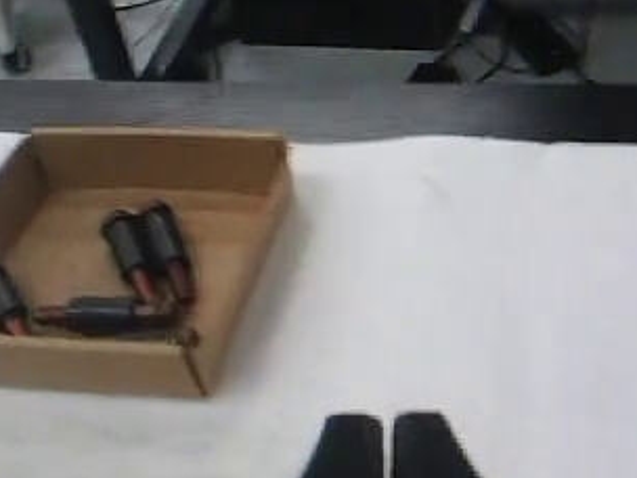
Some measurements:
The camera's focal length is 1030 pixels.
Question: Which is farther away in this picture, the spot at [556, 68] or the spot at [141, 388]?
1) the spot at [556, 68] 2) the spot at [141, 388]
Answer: 1

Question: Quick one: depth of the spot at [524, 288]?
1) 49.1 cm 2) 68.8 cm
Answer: 1

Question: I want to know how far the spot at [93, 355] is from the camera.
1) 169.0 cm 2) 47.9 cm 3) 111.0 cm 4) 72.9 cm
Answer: 2

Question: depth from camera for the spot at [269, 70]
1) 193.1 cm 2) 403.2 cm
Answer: 1

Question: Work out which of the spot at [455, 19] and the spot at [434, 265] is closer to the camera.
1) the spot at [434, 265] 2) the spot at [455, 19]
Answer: 1

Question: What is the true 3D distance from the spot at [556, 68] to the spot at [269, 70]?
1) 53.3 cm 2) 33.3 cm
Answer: 1

